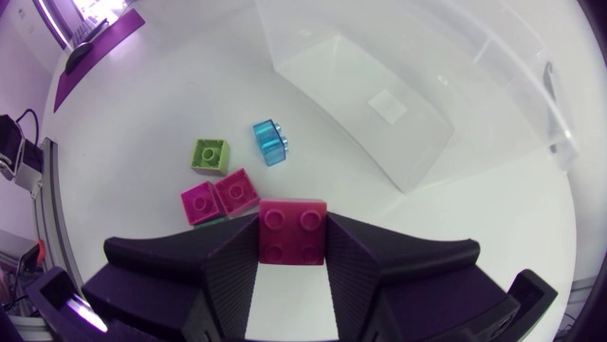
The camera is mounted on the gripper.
Carrying the translucent blue duplo brick seen at (x=272, y=142) to the container seen at (x=429, y=74) means a horizontal move to the right in the frame.
Relative to the container seen at (x=429, y=74), the green brick seen at (x=211, y=148) is on the left in the image.
Considering only the image's vertical axis, the way the container seen at (x=429, y=74) lies from the green brick seen at (x=211, y=148) is up.
In image terms, the vertical direction the translucent blue duplo brick seen at (x=272, y=142) must move to reach the container seen at (x=429, y=74) is up.
